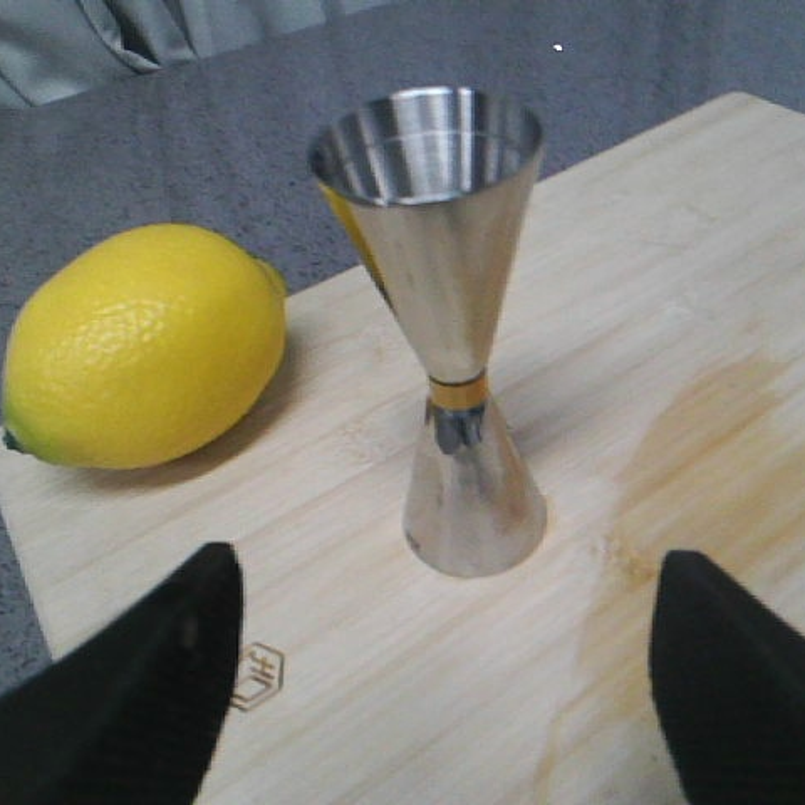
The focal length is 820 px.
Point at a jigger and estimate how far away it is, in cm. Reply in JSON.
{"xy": [428, 171], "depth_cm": 17.6}
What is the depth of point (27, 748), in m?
0.068
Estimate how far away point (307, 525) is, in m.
0.240
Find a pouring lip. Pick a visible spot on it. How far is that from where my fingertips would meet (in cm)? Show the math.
Where the fingertips would meet: pixel (450, 603), depth ≈ 11.6 cm
Pouring lip: pixel (369, 126), depth ≈ 17.2 cm
Ahead = object depth − fingertip depth = 17.2 − 11.6 = 5.6 cm
Right of the fingertips ≈ -1.7 cm
Down from the fingertips ≈ -8.3 cm
Total distance = √(ahead² + right² + down²) = √(5.6² + (-1.7)² + (-8.3)²) = 10.2 cm
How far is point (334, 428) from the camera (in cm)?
26.9
